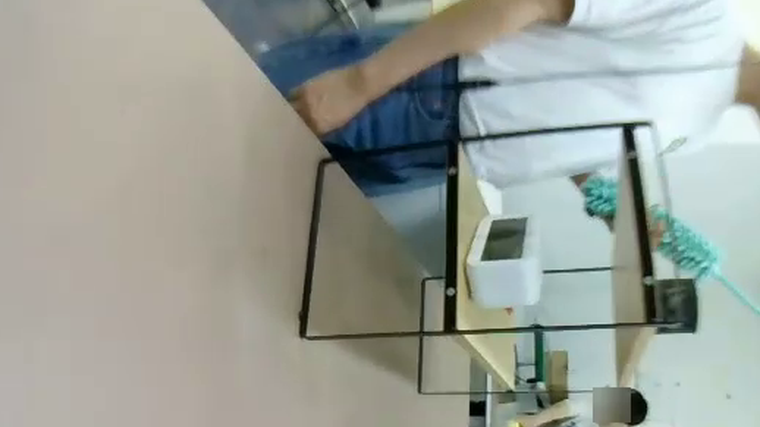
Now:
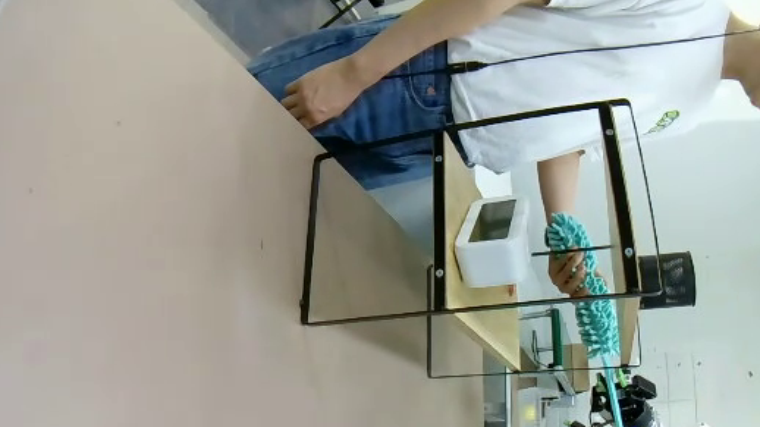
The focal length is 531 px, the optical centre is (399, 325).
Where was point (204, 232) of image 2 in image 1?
[205, 235]
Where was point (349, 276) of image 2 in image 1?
[348, 288]
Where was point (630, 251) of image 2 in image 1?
[649, 279]
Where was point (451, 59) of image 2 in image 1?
[462, 74]
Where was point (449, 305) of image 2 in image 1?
[460, 326]
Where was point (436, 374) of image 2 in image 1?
[426, 391]
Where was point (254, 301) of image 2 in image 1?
[253, 312]
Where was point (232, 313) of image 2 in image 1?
[230, 324]
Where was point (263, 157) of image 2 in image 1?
[268, 158]
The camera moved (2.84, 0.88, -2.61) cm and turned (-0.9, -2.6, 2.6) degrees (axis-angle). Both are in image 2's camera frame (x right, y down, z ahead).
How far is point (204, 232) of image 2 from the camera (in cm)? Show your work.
Match in image 1: (205, 235)
Lens distortion: too large to triangulate
Depth by eye ≈ 42.2 cm
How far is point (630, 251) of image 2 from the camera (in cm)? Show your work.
Match in image 1: (649, 279)
Lens distortion: too large to triangulate
Depth by eye ≈ 41.0 cm
